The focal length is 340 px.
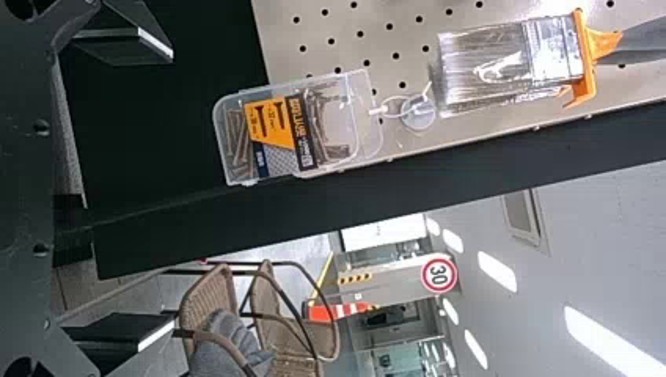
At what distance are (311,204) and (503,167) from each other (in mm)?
205

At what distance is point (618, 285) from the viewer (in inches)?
103.41

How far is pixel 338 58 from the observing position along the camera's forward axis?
339 millimetres

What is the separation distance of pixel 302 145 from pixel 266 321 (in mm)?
1756

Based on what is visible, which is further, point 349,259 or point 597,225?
point 349,259

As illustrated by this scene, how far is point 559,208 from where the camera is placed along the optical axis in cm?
311.7

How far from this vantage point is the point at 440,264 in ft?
16.174

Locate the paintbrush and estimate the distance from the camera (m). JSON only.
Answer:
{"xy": [515, 63], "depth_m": 0.238}

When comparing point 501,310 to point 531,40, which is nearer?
point 531,40

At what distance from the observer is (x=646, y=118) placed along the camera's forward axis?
0.342 metres

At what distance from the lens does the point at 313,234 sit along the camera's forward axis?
37.3 centimetres

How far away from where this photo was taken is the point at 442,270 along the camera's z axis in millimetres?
4937

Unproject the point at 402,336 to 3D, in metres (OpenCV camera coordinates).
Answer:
(1.115, 2.597, 5.876)

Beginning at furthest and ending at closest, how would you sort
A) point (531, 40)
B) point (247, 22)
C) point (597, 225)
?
point (597, 225) → point (247, 22) → point (531, 40)

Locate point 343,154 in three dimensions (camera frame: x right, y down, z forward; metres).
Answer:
(0.004, -0.024, 0.255)

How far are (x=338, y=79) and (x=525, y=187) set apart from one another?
0.772 feet

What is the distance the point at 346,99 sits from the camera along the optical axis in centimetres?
25.0

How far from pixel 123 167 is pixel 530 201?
380.1cm
